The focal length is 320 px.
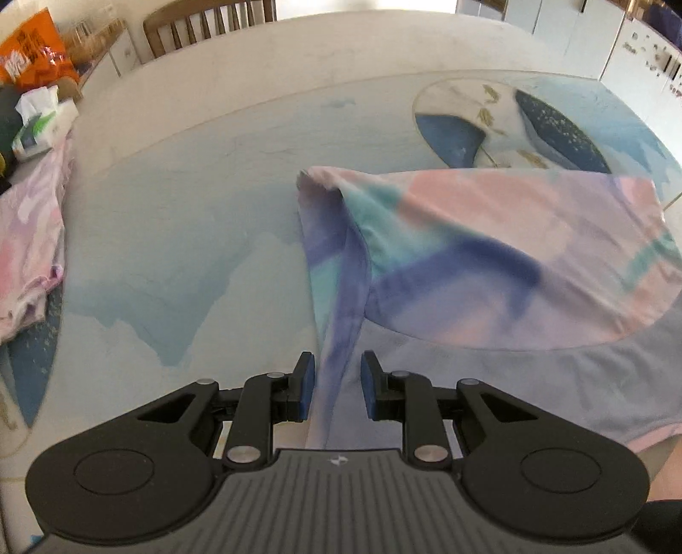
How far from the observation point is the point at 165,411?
0.252 ft

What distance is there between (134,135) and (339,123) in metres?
0.237

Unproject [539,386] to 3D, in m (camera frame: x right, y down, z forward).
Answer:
(0.119, 0.061, 0.156)

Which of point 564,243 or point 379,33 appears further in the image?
point 379,33

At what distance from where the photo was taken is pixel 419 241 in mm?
203

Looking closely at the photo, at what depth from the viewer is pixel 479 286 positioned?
0.618 ft

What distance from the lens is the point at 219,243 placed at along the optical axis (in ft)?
0.688

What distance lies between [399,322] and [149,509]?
0.160 meters

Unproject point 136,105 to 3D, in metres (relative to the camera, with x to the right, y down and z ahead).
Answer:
(-0.272, -0.240, 0.315)

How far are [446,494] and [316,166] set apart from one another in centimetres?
23.0

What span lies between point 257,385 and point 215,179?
19.7 centimetres

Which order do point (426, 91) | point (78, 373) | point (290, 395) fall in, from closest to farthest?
point (290, 395)
point (78, 373)
point (426, 91)

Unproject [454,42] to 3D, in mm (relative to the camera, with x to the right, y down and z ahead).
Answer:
(182, -381, 372)

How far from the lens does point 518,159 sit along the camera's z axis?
243 mm

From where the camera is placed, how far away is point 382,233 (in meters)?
0.205

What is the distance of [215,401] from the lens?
0.091m

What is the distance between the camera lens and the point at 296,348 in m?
0.177

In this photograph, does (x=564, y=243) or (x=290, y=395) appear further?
(x=564, y=243)

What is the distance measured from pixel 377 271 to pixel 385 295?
0.051ft

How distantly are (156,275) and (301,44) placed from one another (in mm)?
376

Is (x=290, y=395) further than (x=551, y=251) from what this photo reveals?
No

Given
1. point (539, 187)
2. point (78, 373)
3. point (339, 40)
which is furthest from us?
point (339, 40)

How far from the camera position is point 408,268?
19.4cm
